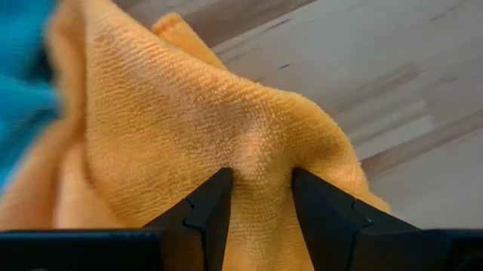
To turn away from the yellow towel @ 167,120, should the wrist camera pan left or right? Right.
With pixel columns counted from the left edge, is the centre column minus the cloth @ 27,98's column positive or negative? Positive.
